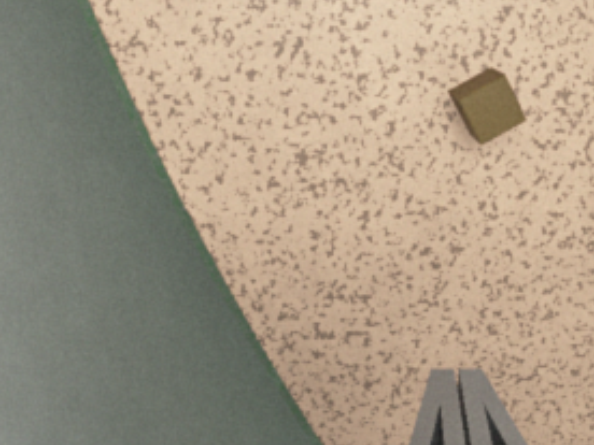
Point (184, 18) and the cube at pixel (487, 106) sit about 7 in from each other.
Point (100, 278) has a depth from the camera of 34 in.
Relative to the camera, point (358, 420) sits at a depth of 18 in.
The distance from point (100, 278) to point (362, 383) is 21 in.
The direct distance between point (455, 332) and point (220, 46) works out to 10 in.
